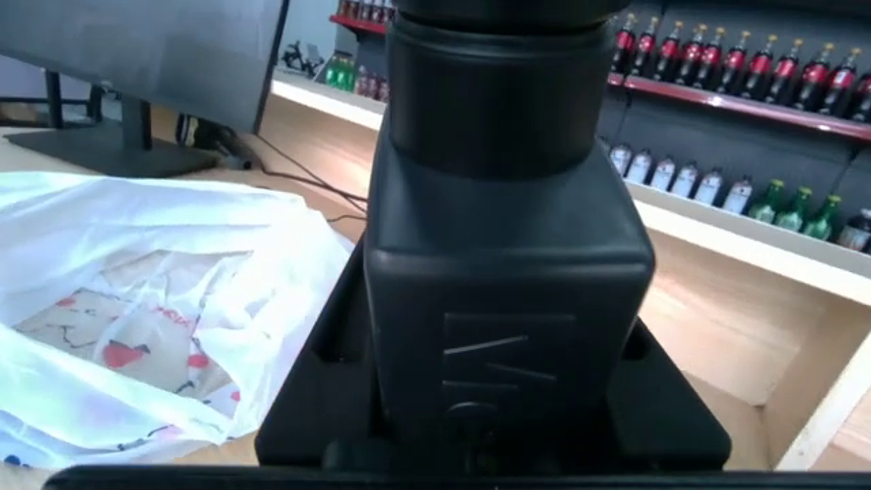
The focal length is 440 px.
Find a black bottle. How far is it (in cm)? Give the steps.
Position in the image: (760, 66)
Endpoints: (751, 98), (770, 35)
Size in the image = sqrt((770 - 751)^2 + (98 - 35)^2) = 66 px
Real size: about 22.9 cm
Depth = focal length * real size / size in the image = 440 * 22.9 / 66 = 152.7 cm
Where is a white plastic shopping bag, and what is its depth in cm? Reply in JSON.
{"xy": [170, 274], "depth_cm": 41.0}
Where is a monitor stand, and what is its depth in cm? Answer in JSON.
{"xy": [113, 149], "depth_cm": 69.0}
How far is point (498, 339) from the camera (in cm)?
6.2
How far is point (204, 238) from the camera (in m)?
0.441
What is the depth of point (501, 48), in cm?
5.5
